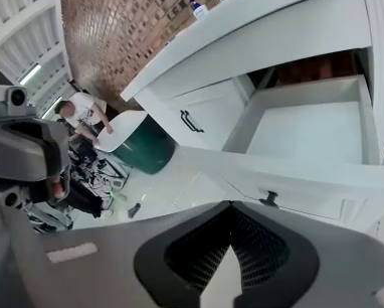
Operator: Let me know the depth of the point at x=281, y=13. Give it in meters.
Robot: The point at x=281, y=13 sits about 0.144 meters away.
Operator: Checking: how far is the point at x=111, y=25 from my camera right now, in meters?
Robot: Somewhere near 1.148 meters.
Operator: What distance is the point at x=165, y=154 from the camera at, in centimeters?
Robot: 163.4 centimeters from the camera.
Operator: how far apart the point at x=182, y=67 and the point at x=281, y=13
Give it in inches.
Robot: Around 11.9 inches.
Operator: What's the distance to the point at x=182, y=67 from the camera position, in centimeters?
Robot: Approximately 39.6 centimeters.
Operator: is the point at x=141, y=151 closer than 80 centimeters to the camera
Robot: No.
